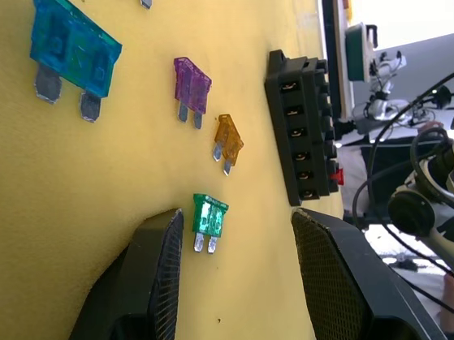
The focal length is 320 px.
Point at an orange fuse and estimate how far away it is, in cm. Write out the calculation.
Position in the image: (227, 138)
Edges: (224, 171), (232, 120)
Span in pixels = √((232 − 224)² + (171 − 120)²) = 52 px
Physical span ≈ 2.2 cm
Distance = focal length × physical span / span in pixels = 320 × 2.2 / 52 = 13.5 cm
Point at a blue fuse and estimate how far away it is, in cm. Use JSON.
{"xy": [73, 50], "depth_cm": 6.8}
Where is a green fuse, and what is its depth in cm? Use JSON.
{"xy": [209, 217], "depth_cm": 11.5}
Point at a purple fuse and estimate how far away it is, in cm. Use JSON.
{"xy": [191, 85], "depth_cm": 11.1}
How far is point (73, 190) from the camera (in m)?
0.070
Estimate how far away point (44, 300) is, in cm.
6.1
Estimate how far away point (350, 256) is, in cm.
6.6
